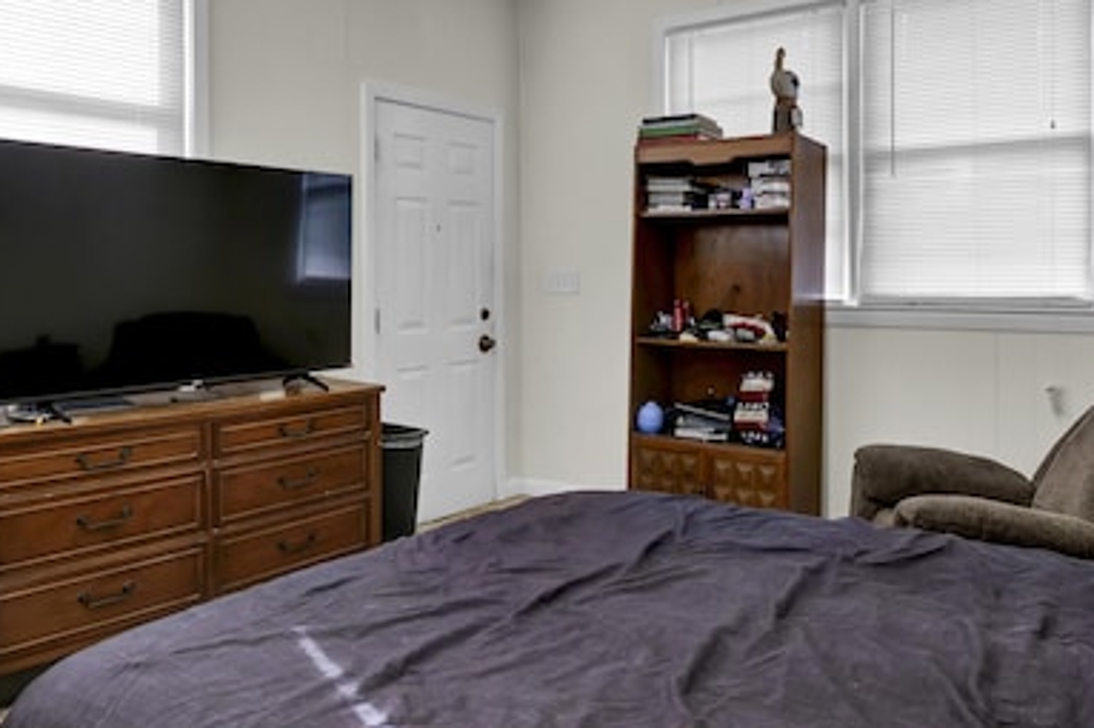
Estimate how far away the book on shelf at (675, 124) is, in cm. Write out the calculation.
Endpoints: (637, 130), (723, 129)
Real span ≈ 37.3 cm
Span in pixels = √((723 - 637)² + (130 - 129)²) = 86 px
Focal length ≈ 940 px
Distance = focal length · real span / span in pixels = 940 · 37.3 / 86 = 407.7 cm
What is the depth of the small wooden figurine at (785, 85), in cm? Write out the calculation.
Endpoints: (783, 47), (787, 133)
Real span ≈ 36.6 cm
Span in pixels = √((787 - 783)² + (133 - 47)²) = 86 px
Distance = focal length · real span / span in pixels = 940 · 36.6 / 86 = 400.0 cm
